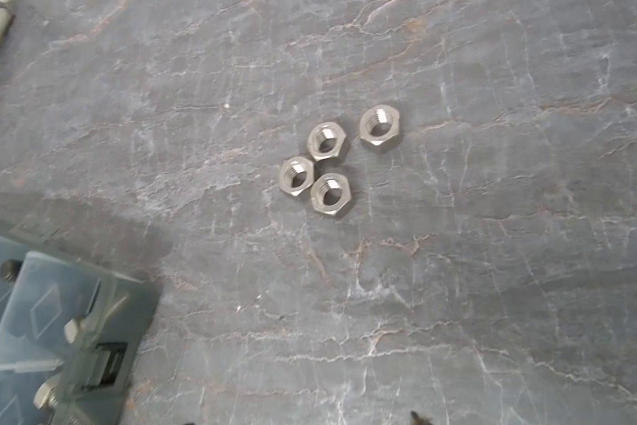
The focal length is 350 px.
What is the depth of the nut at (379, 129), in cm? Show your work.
Real span ~ 2.7 cm
Edge pixels: (379, 104), (380, 151)
Span in the image = sqrt((380 - 379)**2 + (151 - 104)**2) = 47 px
Depth = focal length * real span / span in the image = 350 * 2.7 / 47 = 20.1 cm
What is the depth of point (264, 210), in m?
0.237
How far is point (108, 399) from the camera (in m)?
0.229
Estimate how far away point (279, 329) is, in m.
0.214
